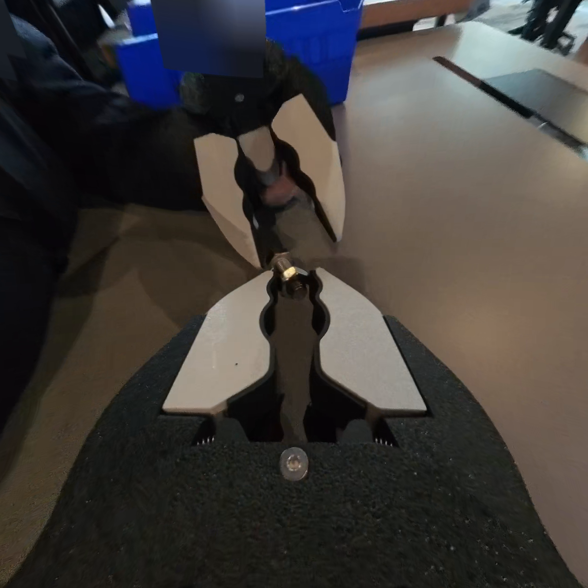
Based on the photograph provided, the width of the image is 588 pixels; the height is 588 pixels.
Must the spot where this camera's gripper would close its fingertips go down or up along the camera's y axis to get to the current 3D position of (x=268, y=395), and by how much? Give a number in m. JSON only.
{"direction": "down", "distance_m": 0.040}

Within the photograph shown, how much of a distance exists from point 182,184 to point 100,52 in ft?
1.79

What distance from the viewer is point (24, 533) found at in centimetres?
13.1

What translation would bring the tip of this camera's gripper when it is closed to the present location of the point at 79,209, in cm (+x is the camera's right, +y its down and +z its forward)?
(-23.8, -8.3, 13.1)

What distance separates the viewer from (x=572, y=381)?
0.498ft

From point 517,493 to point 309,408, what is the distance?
116 millimetres

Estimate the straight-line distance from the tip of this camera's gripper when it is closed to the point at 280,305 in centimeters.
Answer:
5.6

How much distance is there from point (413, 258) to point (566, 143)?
0.868 ft

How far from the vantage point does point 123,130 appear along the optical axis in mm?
230

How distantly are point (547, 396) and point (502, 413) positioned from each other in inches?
1.21

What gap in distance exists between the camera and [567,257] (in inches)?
7.82

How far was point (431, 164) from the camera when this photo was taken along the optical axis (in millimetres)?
275

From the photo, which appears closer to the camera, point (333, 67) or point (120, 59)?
point (120, 59)

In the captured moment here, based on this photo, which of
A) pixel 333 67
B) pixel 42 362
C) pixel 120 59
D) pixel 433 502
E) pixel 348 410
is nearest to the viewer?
pixel 433 502

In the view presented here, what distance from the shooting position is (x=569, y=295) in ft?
0.59

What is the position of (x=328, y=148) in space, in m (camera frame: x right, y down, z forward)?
(0.019, -0.082, 0.139)

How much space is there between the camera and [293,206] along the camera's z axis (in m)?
0.26

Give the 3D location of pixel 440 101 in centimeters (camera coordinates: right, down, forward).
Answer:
(20.9, -27.4, 35.1)

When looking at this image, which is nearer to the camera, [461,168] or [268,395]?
[268,395]

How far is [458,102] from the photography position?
1.135 ft

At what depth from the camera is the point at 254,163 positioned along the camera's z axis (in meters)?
0.18

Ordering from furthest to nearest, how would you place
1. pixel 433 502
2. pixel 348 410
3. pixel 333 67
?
pixel 333 67 > pixel 348 410 > pixel 433 502

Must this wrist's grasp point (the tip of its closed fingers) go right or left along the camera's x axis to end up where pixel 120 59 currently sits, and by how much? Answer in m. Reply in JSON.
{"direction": "left", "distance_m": 0.182}

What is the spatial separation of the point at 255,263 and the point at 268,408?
8.4 cm

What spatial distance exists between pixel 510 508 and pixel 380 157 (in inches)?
12.64

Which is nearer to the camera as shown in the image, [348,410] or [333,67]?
[348,410]

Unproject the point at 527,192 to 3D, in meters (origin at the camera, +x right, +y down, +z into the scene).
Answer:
(0.228, -0.099, 0.241)
